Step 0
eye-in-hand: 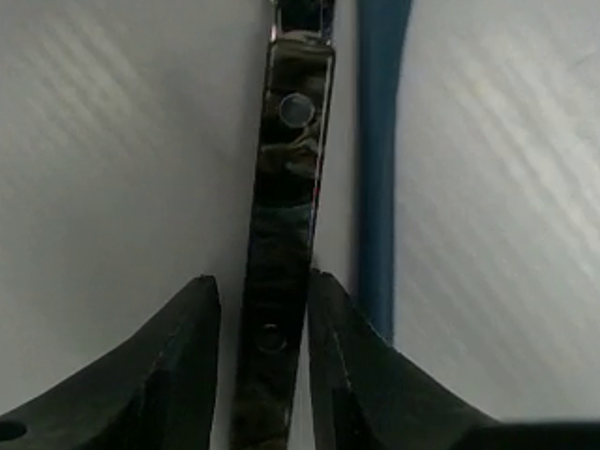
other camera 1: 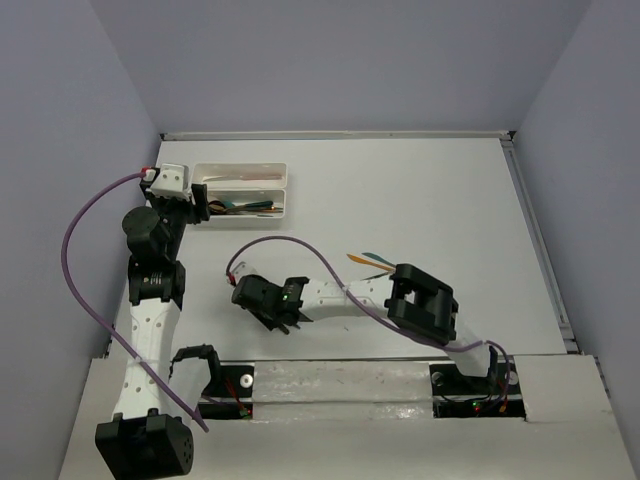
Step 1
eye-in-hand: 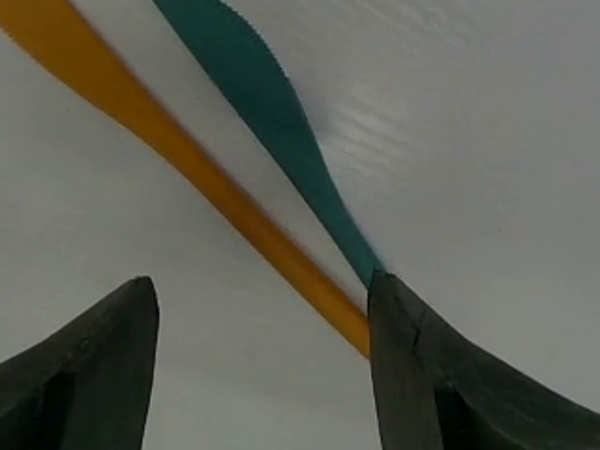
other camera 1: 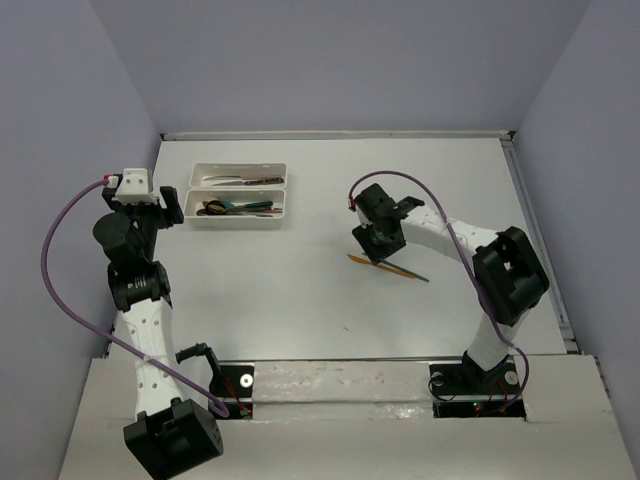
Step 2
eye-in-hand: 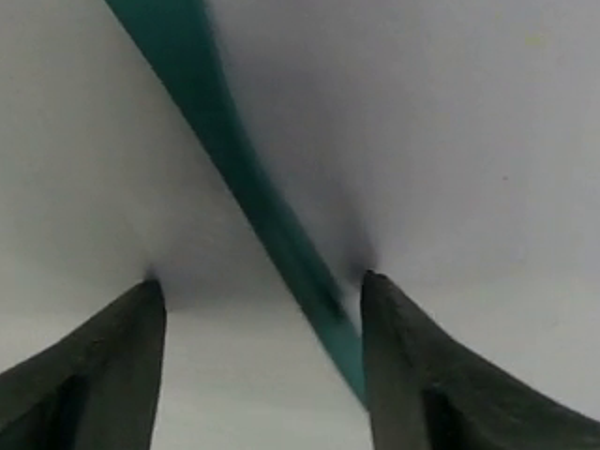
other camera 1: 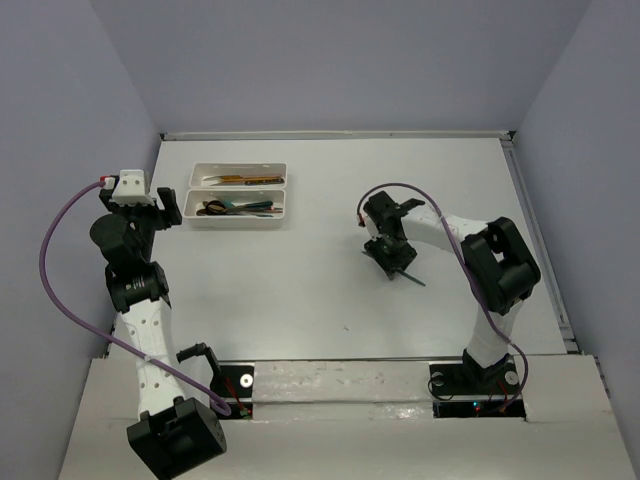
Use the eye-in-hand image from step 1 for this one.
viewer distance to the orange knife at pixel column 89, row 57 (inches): 6.1
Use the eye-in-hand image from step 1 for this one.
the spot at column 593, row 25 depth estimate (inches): 6.5
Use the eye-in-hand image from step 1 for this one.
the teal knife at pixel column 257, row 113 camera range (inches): 6.6
